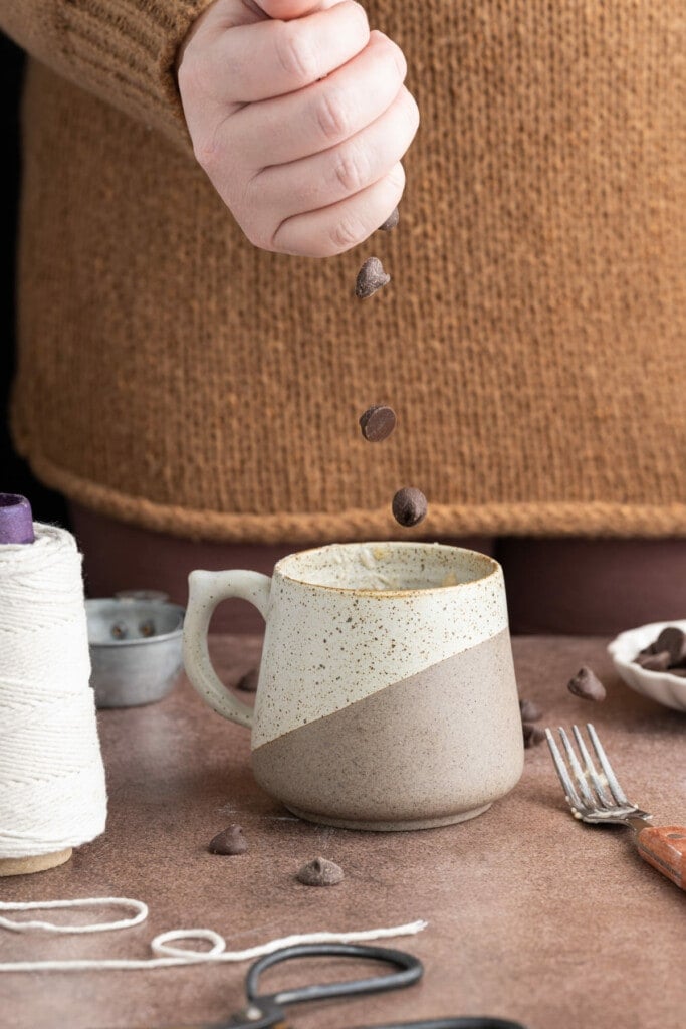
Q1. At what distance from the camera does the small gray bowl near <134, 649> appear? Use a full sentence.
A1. From where the picture was taken, the small gray bowl near <134, 649> is about 816 mm away.

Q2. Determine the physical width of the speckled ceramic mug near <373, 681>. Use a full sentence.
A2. To fit around the speckled ceramic mug near <373, 681>, the fingers should spread 129 mm.

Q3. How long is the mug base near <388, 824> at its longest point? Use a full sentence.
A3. End to end, the mug base near <388, 824> spans about 68 mm.

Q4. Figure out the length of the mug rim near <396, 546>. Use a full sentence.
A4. The true length of the mug rim near <396, 546>, not its pixel size, is 82 mm.

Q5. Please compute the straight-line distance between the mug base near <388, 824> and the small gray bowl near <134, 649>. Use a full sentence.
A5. Measured in 3D, the distance from the mug base near <388, 824> to the small gray bowl near <134, 649> is 180 mm.

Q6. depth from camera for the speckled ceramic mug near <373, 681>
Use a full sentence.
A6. The speckled ceramic mug near <373, 681> has a depth from the camera of 661 mm.

